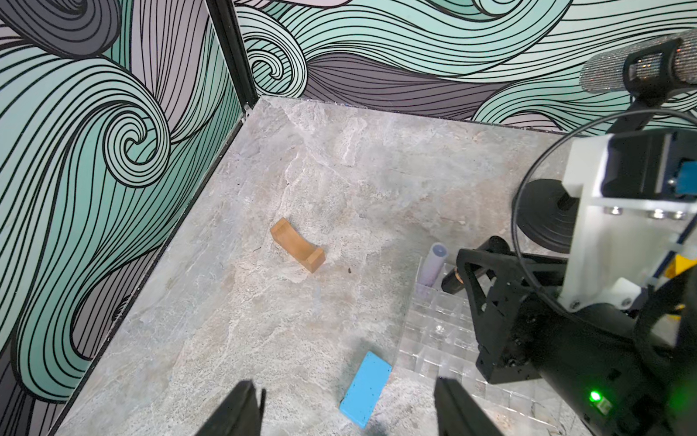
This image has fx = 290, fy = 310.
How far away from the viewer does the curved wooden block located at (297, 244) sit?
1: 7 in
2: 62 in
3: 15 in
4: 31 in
3
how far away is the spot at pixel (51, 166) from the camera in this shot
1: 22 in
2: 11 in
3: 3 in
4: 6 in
2
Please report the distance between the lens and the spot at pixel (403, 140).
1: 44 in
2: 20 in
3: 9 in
2
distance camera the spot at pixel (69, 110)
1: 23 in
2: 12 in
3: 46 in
2
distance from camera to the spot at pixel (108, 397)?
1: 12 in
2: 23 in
1
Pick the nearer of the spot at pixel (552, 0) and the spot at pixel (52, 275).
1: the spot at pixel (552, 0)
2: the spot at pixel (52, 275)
2
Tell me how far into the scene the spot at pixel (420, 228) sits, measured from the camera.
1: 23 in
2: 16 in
2
